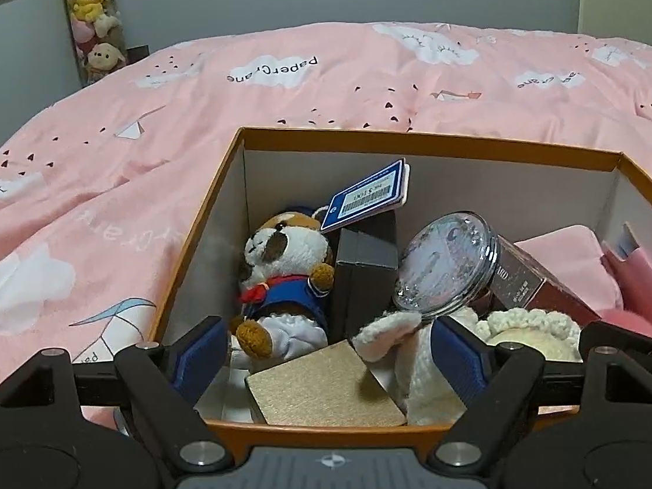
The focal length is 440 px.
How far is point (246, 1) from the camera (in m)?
1.868
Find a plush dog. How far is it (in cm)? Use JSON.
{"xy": [285, 274], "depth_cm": 25.0}
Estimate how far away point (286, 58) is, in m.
0.760
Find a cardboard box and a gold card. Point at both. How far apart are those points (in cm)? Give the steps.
Cardboard box: pixel (529, 189), depth ≈ 30.3 cm
Gold card: pixel (328, 387), depth ≈ 19.5 cm
Difference across the image ≈ 18.1 cm
Depth difference = 30.3 − 19.5 = 10.8 cm
Total distance = √(difference across the image² + depth difference²) = √(18.1² + 10.8²) = 21.1 cm
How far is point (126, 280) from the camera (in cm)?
28.5
